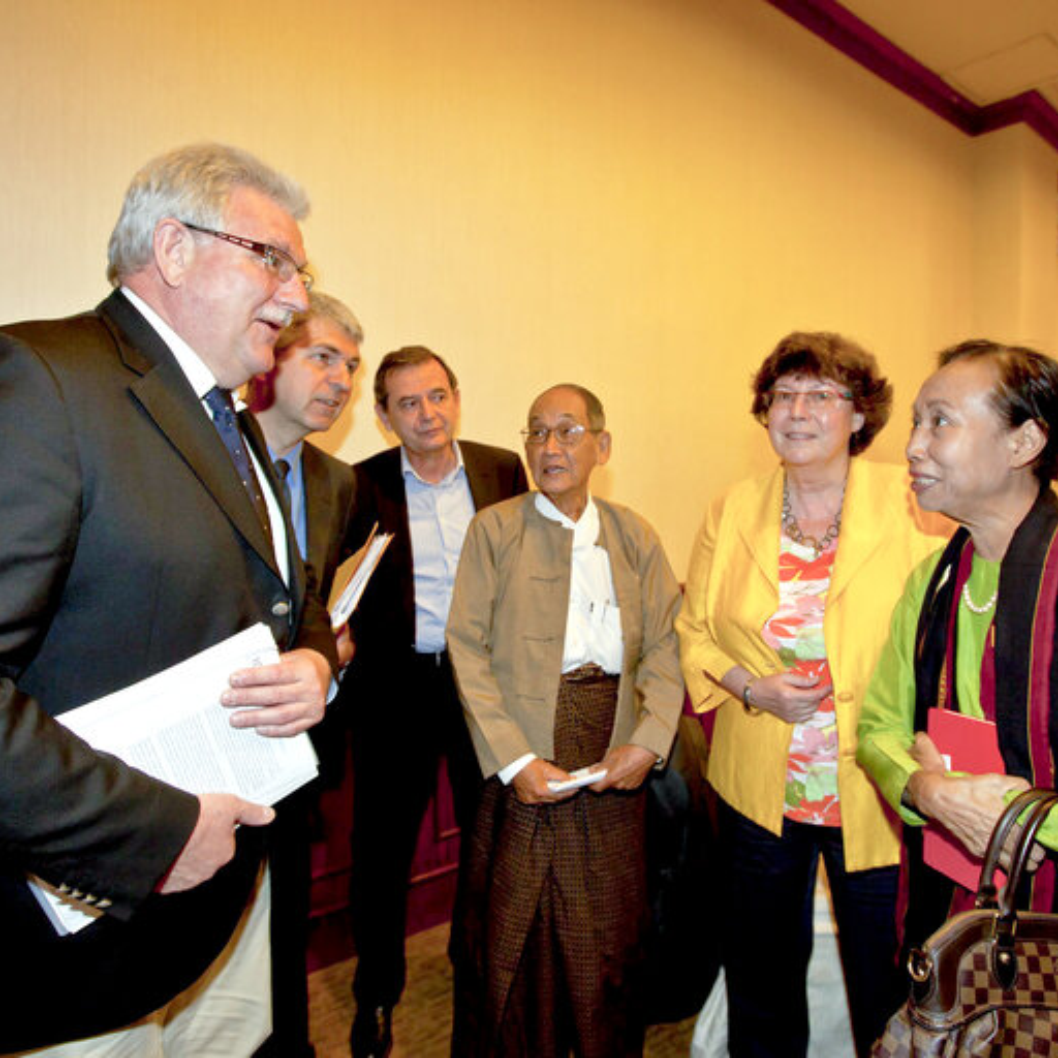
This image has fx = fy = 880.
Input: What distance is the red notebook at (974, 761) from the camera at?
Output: about 0.94 metres
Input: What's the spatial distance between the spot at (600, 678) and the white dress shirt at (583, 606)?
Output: about 0.11 metres
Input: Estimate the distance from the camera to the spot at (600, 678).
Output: about 1.36 metres
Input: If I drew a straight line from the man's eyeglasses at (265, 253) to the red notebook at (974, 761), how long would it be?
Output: about 0.91 metres
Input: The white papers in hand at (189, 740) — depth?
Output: about 0.78 metres
